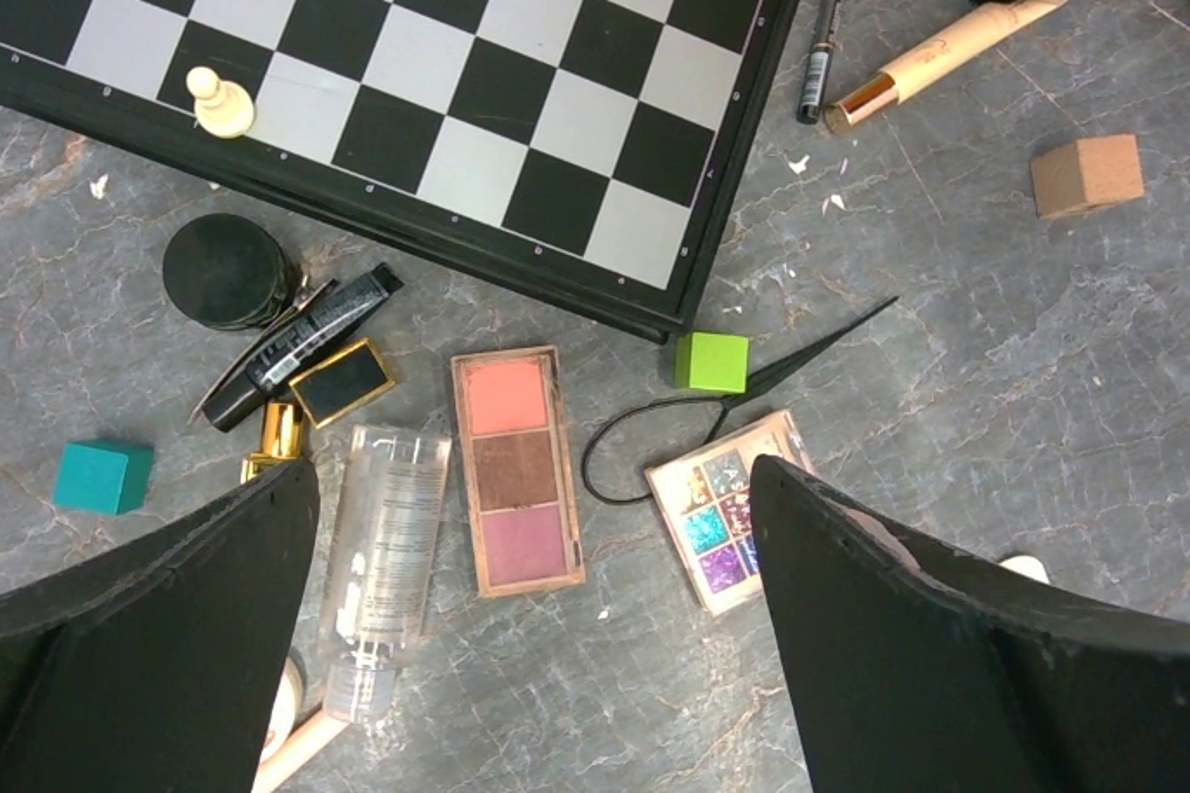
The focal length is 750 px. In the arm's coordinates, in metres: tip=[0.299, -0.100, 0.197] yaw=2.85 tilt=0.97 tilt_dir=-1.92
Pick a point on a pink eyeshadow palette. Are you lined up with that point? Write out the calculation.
Pink eyeshadow palette: pixel (504, 381)
Where the gripper would land, going straight down: (498, 458)
Offset right in the picture: about 0.002 m
Offset up in the picture: about 0.034 m
Picture right, in the arm's axes = (cos(yaw), sin(yaw)) = (cos(2.85), sin(2.85)) = (-0.958, 0.287)
Picture up, in the arm's axes = (-sin(yaw), cos(yaw)) = (-0.287, -0.958)
Move = offset right * picture right + offset up * picture up = 0.002 * (-0.958, 0.287) + 0.034 * (-0.287, -0.958) = (-0.012, -0.032) m
Target = tip + move = (0.299, -0.100) + (-0.012, -0.032) = (0.287, -0.132) m
Length of the move = sqrt((-0.012)^2 + (-0.032)^2) = 0.034 m
Lined up (within 0.02 m)? 0.034 >= 0.02, so no
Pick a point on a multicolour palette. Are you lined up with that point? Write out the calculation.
Multicolour palette: pixel (698, 485)
Where the gripper would land, going straight down: (498, 458)
Offset right in the picture: about 0.089 m
Offset up in the picture: about -0.013 m
Picture right, in the arm's axes = (cos(yaw), sin(yaw)) = (cos(2.85), sin(2.85)) = (-0.958, 0.287)
Picture up, in the arm's axes = (-sin(yaw), cos(yaw)) = (-0.287, -0.958)
Move = offset right * picture right + offset up * picture up = 0.089 * (-0.958, 0.287) + (-0.013) * (-0.287, -0.958) = (-0.082, 0.038) m
Target = tip + move = (0.299, -0.100) + (-0.082, 0.038) = (0.217, -0.062) m
Length of the move = sqrt((-0.082)^2 + 0.038^2) = 0.090 m
Lined up (within 0.02 m)? 0.090 >= 0.02, so no
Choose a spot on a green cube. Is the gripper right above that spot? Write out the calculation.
Green cube: pixel (103, 464)
Where the gripper would land, going straight down: (498, 458)
Offset right in the picture: about -0.156 m
Offset up in the picture: about -0.001 m
Picture right, in the arm's axes = (cos(yaw), sin(yaw)) = (cos(2.85), sin(2.85)) = (-0.958, 0.287)
Picture up, in the arm's axes = (-sin(yaw), cos(yaw)) = (-0.287, -0.958)
Move = offset right * picture right + offset up * picture up = -0.156 * (-0.958, 0.287) + (-0.001) * (-0.287, -0.958) = (0.150, -0.044) m
Target = tip + move = (0.299, -0.100) + (0.150, -0.044) = (0.449, -0.144) m
Length of the move = sqrt(0.150^2 + (-0.044)^2) = 0.156 m
Lined up (within 0.02 m)? 0.156 >= 0.02, so no
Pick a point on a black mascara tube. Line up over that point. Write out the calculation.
Black mascara tube: pixel (321, 326)
Where the gripper would land, going straight down: (498, 458)
Offset right in the picture: about -0.074 m
Offset up in the picture: about 0.055 m
Picture right, in the arm's axes = (cos(yaw), sin(yaw)) = (cos(2.85), sin(2.85)) = (-0.958, 0.287)
Picture up, in the arm's axes = (-sin(yaw), cos(yaw)) = (-0.287, -0.958)
Move = offset right * picture right + offset up * picture up = -0.074 * (-0.958, 0.287) + 0.055 * (-0.287, -0.958) = (0.055, -0.074) m
Target = tip + move = (0.299, -0.100) + (0.055, -0.074) = (0.354, -0.174) m
Length of the move = sqrt(0.055^2 + (-0.074)^2) = 0.092 m
Lined up already (within 0.02 m)? 0.092 >= 0.02, so no
